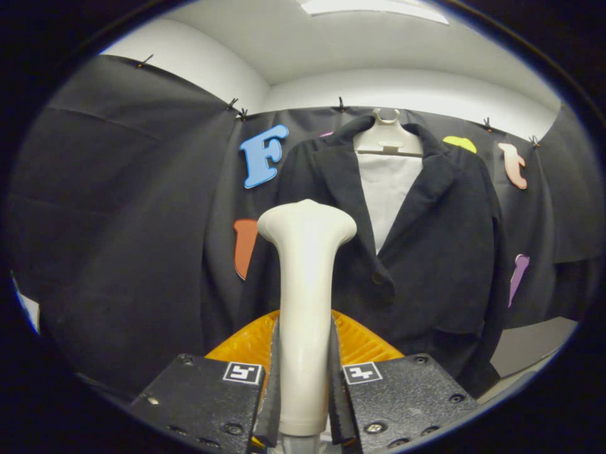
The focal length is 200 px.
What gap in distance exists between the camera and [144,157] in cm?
56.5

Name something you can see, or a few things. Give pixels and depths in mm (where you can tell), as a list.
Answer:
- steamer handle (306, 316): 104 mm
- jacket (403, 252): 245 mm
- pale hanger (387, 135)

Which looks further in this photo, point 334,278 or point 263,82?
point 263,82

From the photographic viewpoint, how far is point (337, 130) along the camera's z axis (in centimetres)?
34.5

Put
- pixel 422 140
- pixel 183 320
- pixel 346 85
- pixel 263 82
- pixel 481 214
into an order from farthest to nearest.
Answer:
1. pixel 263 82
2. pixel 346 85
3. pixel 183 320
4. pixel 422 140
5. pixel 481 214

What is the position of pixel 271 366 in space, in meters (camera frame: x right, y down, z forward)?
(-0.014, 0.068, 0.066)

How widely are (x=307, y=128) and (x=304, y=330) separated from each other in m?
1.016

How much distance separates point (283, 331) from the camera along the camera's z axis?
3.93 inches

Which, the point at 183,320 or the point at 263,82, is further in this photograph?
the point at 263,82

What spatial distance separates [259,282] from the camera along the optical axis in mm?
318

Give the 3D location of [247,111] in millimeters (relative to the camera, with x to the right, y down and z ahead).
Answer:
(-371, -881, 1101)

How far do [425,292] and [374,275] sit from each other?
0.078 meters

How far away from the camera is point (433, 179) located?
0.807ft

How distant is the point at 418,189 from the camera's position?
0.827ft

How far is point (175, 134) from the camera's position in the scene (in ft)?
2.213

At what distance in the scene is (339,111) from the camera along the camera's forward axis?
2.833 feet

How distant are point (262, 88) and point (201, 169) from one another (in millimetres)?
1189

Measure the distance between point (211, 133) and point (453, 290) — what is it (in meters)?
1.132
